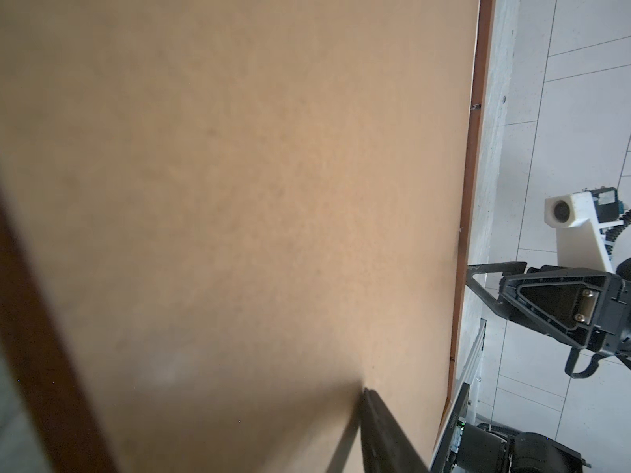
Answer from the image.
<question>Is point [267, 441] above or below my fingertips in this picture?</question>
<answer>below</answer>
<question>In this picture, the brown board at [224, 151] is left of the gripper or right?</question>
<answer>left</answer>
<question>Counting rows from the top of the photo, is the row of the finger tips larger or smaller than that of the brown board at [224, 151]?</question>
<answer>larger</answer>
